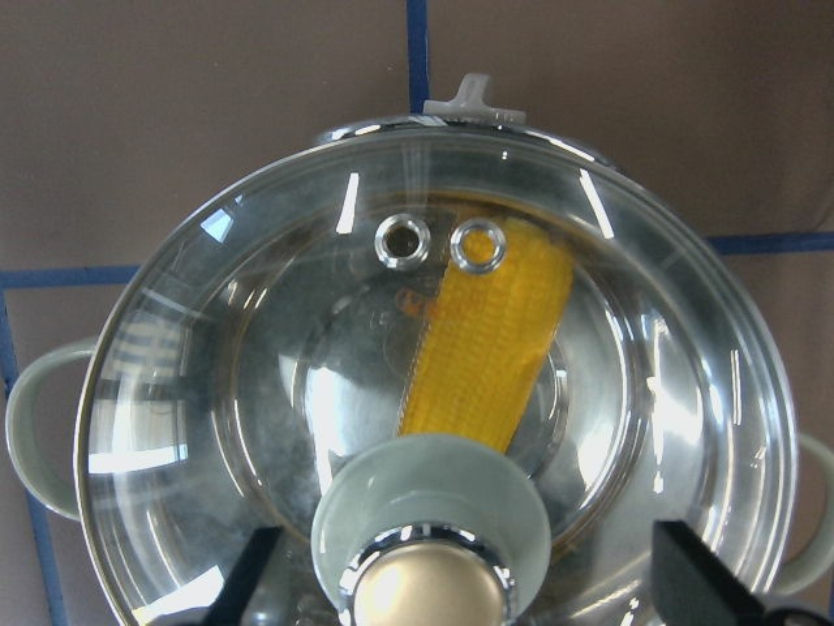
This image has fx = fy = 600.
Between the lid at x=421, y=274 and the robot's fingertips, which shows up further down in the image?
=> the robot's fingertips
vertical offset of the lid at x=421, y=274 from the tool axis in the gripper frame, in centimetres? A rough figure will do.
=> 7 centimeters up
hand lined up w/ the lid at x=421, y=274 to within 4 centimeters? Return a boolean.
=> false
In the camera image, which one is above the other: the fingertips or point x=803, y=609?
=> the fingertips
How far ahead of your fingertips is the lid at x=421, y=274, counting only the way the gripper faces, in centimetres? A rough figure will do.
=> 9 centimeters
